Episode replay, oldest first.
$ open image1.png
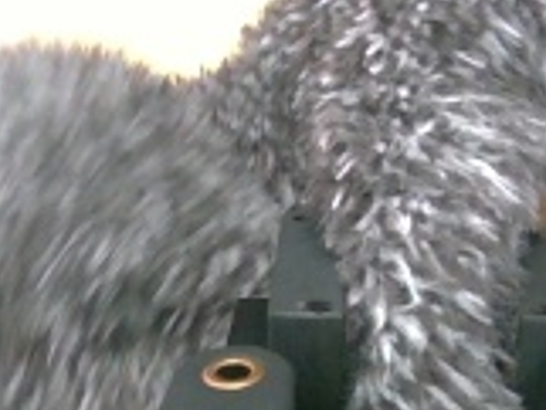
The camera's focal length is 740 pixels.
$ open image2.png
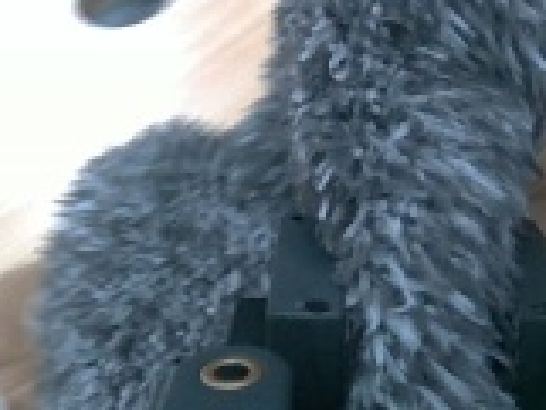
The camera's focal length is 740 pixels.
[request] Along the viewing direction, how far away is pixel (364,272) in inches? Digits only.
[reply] 3.3
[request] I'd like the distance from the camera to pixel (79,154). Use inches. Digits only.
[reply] 12.3
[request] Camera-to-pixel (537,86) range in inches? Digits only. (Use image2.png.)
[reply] 4.0
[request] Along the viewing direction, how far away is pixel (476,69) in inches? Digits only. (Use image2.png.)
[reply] 3.9
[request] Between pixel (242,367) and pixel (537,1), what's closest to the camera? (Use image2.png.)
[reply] pixel (242,367)
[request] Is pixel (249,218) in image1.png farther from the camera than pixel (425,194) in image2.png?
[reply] yes
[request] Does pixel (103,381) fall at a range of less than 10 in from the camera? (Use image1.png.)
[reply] yes
